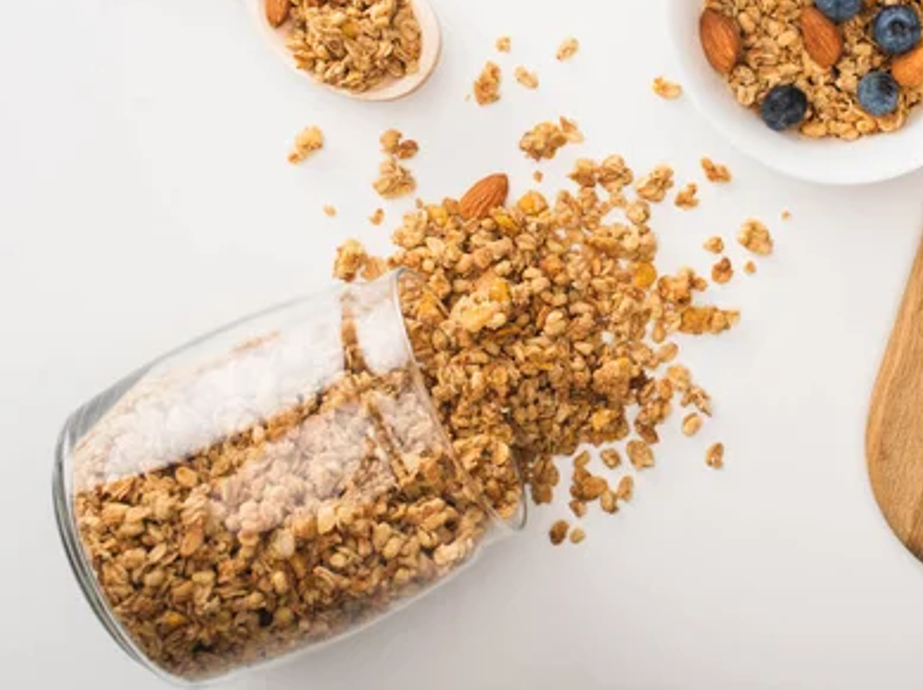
Estimate the muesli pile located at [554, 326]'s real width, not how big it looks in the image. (Unit: meters) 0.124
Am I right that the tipped over glass jar located at [269, 487] is wider than 0.2 m? (Y/N) N
So how far away from us is the bowl of granola located at [845, 3] in this picture, in meters? 0.689
For this image, determine the depth of the tipped over glass jar located at [269, 487]. (Unit: meters) 0.632
How far away from the viewer does the muesli pile located at [554, 326] sit, in meters? 0.703
